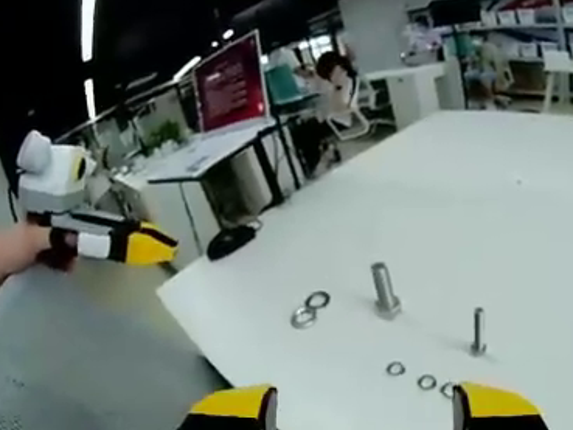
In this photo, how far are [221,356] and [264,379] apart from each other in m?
0.085

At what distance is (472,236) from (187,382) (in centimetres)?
45.9

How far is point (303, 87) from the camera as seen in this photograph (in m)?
2.191

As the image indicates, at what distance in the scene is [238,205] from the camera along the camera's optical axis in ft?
8.416

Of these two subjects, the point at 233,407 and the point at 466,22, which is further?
the point at 466,22

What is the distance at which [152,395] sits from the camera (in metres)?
0.397

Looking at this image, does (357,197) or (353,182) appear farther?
(353,182)

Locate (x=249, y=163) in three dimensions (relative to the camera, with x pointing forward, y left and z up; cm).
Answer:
(244.9, 28.6, 38.4)

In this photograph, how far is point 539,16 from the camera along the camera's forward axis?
314.3 centimetres

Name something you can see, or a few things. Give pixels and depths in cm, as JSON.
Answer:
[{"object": "thick stud", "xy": [382, 291], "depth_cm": 34.6}]

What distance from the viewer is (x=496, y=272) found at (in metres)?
0.344

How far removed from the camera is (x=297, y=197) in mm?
791

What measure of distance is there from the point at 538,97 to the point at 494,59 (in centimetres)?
100.1

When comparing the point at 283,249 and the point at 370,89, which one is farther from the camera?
the point at 370,89

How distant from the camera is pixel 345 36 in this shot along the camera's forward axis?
5.426m

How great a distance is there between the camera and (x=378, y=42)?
5151mm

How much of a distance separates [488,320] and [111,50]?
5583 millimetres

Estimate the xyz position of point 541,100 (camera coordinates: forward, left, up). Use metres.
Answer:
(3.569, -3.626, 1.844)
